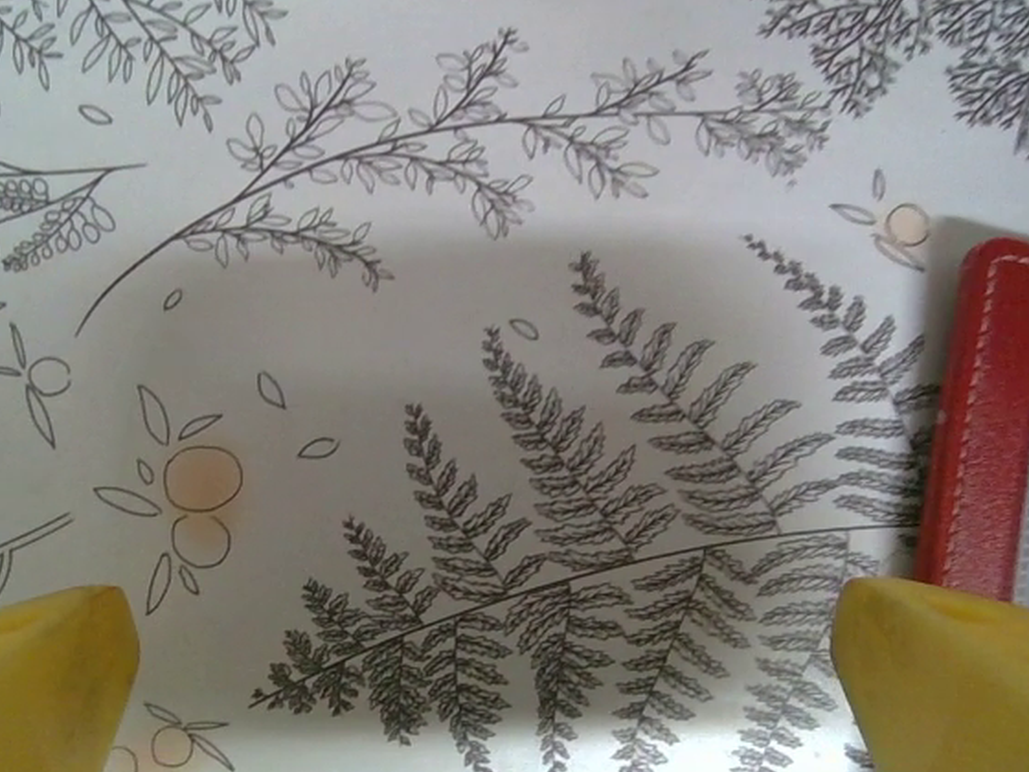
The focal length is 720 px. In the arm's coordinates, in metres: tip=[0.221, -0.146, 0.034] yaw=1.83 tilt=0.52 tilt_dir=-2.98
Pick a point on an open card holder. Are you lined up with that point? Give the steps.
Open card holder: at (982, 427)
Spot straight below the gripper: (479, 571)
Gap right in the picture ≈ 0.079 m
Gap up in the picture ≈ 0.022 m
Picture right, in the arm's axes = (cos(yaw), sin(yaw)) = (cos(1.83), sin(1.83)) = (-0.256, 0.967)
Picture up, in the arm's axes = (-sin(yaw), cos(yaw)) = (-0.967, -0.256)
Move = gap right * picture right + gap up * picture up = 0.079 * (-0.256, 0.967) + 0.022 * (-0.967, -0.256) = (-0.041, 0.071) m
New position = tip + move = (0.221, -0.146) + (-0.041, 0.071) = (0.180, -0.075) m
Distance to move = sqrt((-0.041)^2 + 0.071^2) = 0.082 m
Lined up (within 0.02 m)? 0.082 >= 0.02, so no
